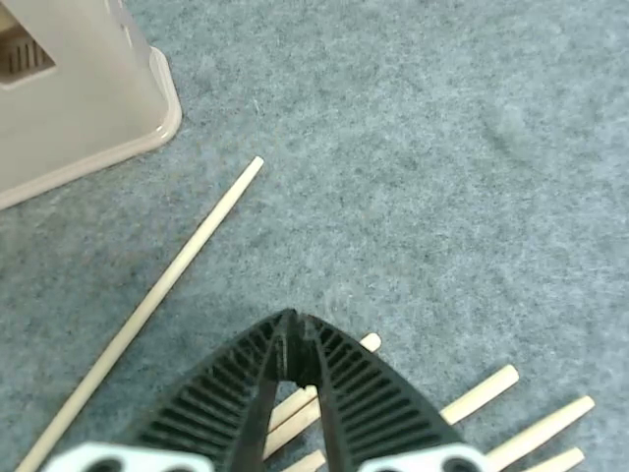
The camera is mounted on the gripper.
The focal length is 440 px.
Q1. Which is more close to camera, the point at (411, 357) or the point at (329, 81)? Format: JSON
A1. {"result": "point at (411, 357)"}

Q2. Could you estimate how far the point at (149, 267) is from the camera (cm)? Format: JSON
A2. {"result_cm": 18.9}

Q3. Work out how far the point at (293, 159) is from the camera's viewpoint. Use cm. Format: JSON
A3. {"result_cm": 20.4}

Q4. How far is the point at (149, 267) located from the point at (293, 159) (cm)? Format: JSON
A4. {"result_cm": 7.9}

